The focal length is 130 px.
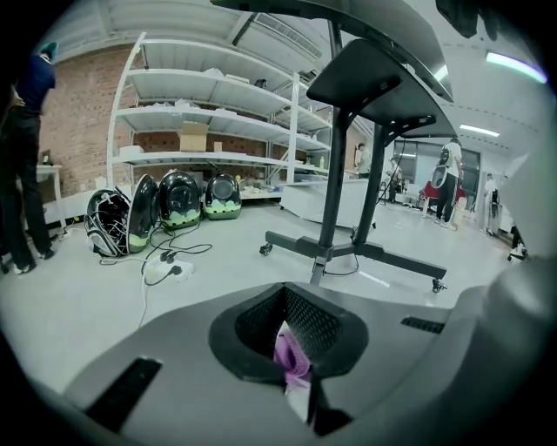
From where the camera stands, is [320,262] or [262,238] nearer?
[320,262]

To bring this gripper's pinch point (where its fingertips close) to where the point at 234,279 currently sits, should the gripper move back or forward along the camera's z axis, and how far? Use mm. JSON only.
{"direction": "forward", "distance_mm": 355}

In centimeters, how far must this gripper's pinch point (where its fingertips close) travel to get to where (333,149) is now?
41.6

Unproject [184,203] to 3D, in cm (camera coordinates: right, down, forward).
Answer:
(-67.6, -11.0, 78.7)

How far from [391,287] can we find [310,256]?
1.251 ft

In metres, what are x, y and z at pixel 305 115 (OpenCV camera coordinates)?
(0.375, -1.662, 1.767)

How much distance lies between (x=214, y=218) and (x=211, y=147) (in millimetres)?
1221

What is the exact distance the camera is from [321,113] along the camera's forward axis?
2.187m

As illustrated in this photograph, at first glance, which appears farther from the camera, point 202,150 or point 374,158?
point 202,150

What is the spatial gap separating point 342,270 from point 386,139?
0.577 meters

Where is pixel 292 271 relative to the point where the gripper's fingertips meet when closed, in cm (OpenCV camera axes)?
(4.0, 17.0, 42.8)

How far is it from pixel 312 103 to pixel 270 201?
2052mm

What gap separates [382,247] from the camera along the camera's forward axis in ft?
1.588

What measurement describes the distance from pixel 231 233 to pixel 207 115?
3.834 ft

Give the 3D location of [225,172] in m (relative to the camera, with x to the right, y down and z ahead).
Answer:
(-0.847, -0.718, 1.850)

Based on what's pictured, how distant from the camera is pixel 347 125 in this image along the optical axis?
0.337 metres

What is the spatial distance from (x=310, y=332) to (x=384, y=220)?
1931mm

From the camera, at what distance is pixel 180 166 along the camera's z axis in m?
1.425

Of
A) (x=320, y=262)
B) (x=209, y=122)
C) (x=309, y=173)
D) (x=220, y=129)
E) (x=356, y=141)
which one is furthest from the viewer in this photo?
(x=356, y=141)

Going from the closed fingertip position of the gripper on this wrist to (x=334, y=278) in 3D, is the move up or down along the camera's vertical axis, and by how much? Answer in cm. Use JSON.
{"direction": "down", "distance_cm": 19.2}

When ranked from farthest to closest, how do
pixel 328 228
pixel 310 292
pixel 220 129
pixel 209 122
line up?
pixel 220 129
pixel 209 122
pixel 328 228
pixel 310 292

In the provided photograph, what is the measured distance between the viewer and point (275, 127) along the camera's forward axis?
4.714 feet

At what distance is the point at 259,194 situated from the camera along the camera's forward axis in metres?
1.587

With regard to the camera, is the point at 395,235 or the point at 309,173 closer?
the point at 395,235

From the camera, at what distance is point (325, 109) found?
6.901 ft

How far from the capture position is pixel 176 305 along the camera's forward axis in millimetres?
304

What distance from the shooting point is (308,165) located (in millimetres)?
2007
